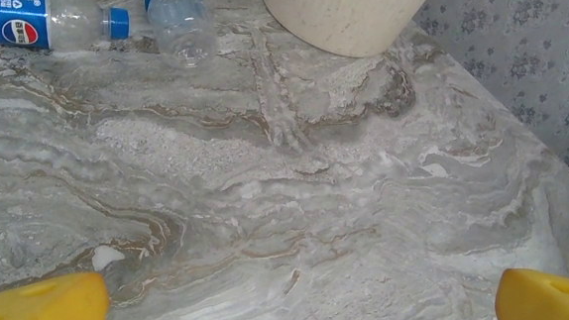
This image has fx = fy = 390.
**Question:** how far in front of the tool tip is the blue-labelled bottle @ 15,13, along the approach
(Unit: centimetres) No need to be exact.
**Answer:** 28 centimetres more.

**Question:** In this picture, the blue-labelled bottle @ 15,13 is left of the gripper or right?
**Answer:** Left, no doubt.

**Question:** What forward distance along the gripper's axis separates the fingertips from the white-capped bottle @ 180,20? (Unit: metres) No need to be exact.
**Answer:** 0.35 metres along the approach axis.

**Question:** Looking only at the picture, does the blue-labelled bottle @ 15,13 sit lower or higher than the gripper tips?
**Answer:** In the picture, the blue-labelled bottle @ 15,13 appears higher than the gripper tips.

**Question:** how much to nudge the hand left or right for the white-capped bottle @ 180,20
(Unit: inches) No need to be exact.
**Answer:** I'd say 5 inches left.

